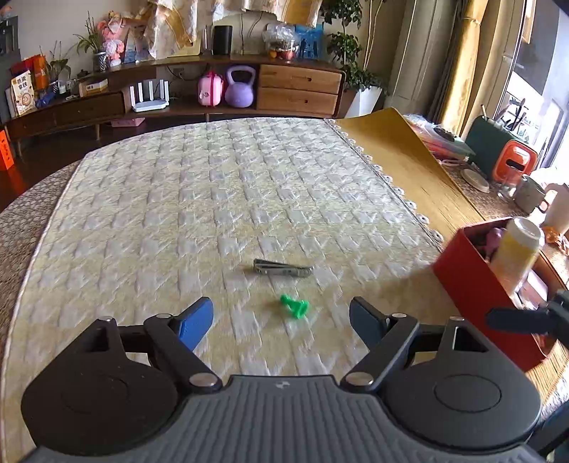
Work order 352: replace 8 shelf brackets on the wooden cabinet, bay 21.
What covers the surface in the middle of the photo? A light, textured tablecloth
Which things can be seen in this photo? A small green object, a small dark bar-shaped object, a red box holding items, a patterned tablecloth, kettlebells, plants and a wooden cabinet.
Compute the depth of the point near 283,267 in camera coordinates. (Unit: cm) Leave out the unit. 25.4
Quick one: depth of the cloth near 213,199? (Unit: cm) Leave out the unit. 32.7
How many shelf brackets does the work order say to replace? 8 shelf brackets
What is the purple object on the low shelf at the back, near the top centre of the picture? A kettlebell
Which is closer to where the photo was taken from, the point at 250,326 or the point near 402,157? point at 250,326
